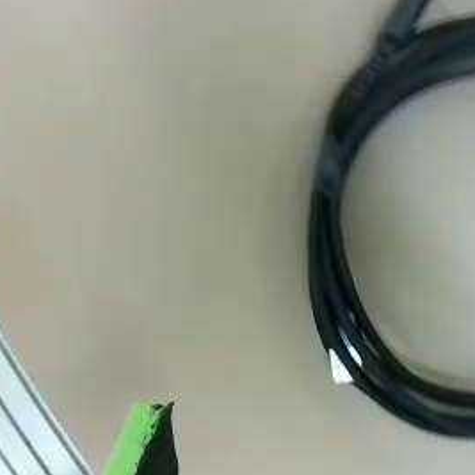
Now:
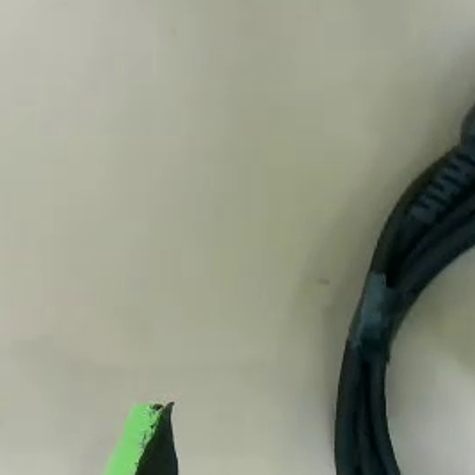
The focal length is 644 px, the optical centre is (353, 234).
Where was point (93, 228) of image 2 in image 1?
[133, 132]
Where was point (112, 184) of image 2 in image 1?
[148, 99]
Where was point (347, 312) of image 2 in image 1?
[312, 174]
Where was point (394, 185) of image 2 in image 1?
[337, 83]
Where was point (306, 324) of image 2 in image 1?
[284, 186]
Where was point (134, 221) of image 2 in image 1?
[163, 124]
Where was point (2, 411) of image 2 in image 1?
[52, 292]
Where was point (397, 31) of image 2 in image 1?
out of view
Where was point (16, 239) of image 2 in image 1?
[76, 147]
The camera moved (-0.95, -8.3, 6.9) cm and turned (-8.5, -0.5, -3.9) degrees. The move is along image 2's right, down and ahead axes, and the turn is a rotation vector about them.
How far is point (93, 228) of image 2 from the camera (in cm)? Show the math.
Match in image 1: (133, 132)
Lens distortion: too large to triangulate
Depth ≈ 17.4 cm
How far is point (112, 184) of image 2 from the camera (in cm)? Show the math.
Match in image 1: (148, 99)
Lens distortion: too large to triangulate
Depth ≈ 17.1 cm
